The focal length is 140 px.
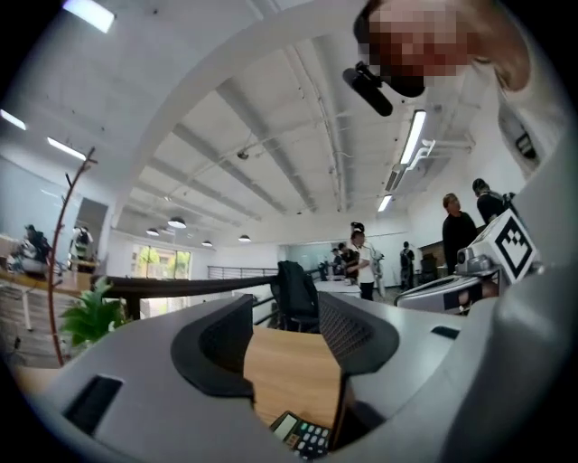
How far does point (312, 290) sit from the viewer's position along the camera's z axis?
1.411 metres

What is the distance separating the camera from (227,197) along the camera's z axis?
5.035 meters

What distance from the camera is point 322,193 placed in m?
4.894

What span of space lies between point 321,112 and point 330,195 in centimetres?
350.6

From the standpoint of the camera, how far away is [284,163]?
11.045 ft

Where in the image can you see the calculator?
[303, 436]

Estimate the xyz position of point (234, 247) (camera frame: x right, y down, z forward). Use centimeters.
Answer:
(-263.4, 91.6, 651.2)

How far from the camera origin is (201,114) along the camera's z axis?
188.1 cm

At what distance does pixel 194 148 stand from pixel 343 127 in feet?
10.475

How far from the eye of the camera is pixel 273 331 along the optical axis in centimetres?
62.6

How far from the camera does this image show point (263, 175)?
12.984 feet

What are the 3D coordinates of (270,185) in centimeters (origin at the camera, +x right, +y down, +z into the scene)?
(-57.1, -146.1, 449.1)

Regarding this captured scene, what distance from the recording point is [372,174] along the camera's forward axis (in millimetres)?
3414

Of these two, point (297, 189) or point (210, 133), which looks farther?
point (297, 189)

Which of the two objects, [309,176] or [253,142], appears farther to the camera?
[309,176]

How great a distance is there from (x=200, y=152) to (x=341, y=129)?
3.062 metres

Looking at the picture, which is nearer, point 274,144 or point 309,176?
point 274,144

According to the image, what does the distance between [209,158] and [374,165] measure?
164.23 inches
